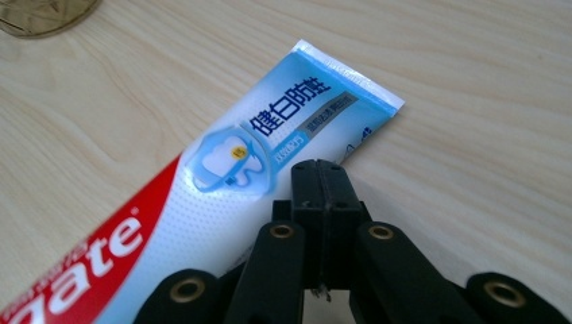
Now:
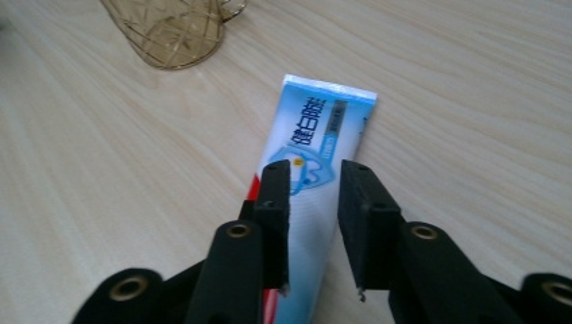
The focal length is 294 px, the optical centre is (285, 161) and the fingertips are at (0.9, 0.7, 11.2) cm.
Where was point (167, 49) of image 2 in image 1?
[29, 13]
